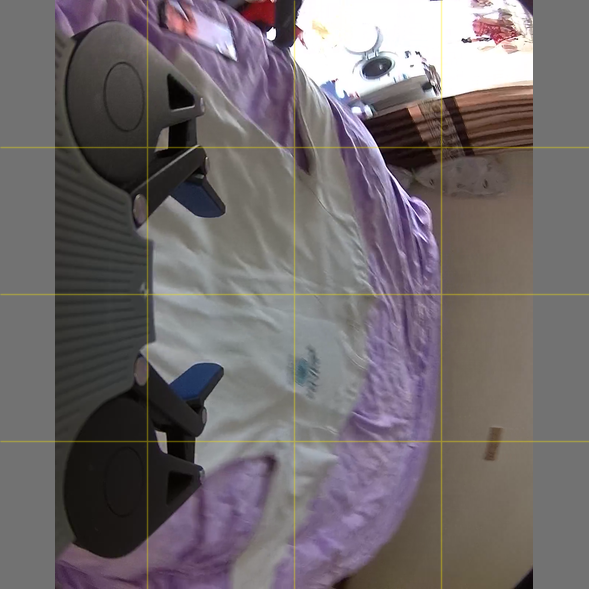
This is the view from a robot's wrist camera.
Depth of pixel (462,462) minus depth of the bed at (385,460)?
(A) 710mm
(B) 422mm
(A)
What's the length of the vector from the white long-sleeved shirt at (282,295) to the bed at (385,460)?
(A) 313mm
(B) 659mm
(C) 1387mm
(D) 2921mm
(B)
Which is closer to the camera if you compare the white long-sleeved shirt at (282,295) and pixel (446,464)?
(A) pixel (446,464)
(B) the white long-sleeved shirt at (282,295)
(B)
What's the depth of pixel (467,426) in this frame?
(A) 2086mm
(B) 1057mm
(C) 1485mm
(C)
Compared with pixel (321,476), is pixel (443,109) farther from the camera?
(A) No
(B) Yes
(B)
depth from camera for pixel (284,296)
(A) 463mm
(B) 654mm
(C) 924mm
(A)
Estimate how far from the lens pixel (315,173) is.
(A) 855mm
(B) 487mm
(B)
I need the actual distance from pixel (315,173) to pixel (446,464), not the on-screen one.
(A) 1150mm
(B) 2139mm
(B)
